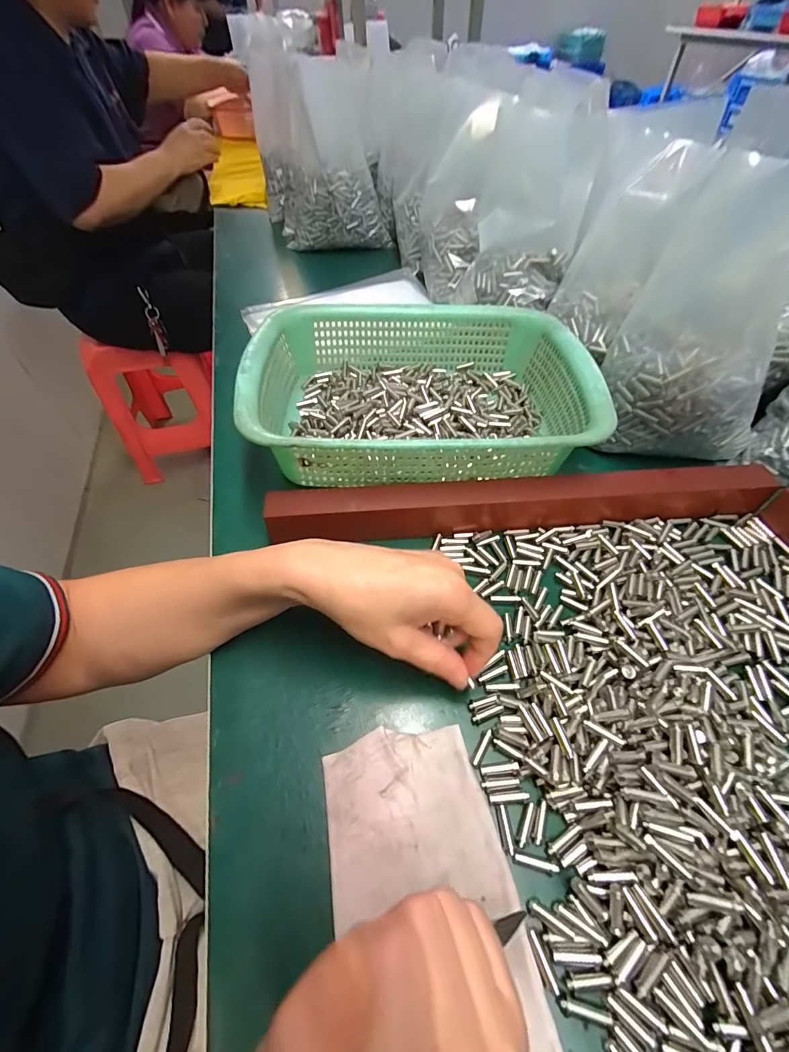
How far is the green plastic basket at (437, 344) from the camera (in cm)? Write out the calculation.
Endpoints: (234, 395), (611, 395)
Physical span ≈ 35.3 cm
Span in pixels = 611 - 234 = 377 px
Focal length ≈ 420 px
Depth = focal length * physical span / span in pixels = 420 * 35.3 / 377 = 39.3 cm
